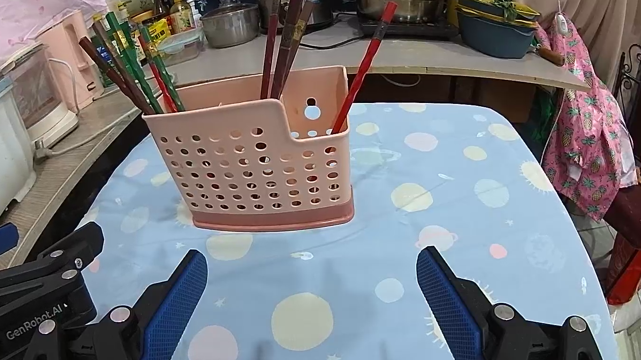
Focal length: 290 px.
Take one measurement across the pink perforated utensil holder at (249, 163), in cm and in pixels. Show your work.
Real size ≈ 15.9 cm
Edges: (242, 76), (260, 231)
Size in pixels = √((260 - 242)² + (231 - 76)²) = 156 px
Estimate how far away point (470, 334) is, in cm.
6.1
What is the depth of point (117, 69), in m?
0.199
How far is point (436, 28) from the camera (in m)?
0.666
